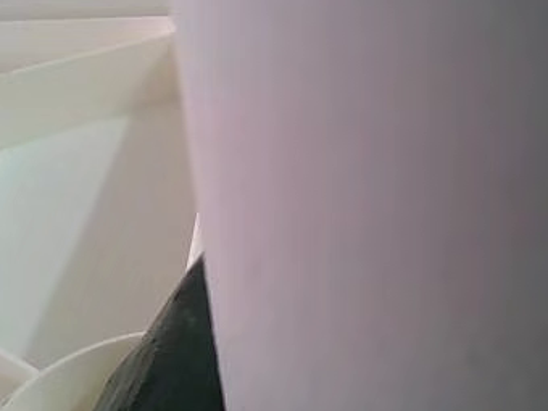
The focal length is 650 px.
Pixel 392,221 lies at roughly 47 millimetres from the camera.
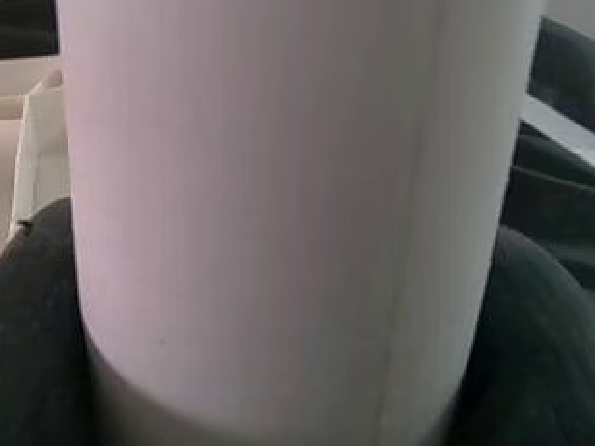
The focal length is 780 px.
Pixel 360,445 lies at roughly 65 millimetres from the camera.
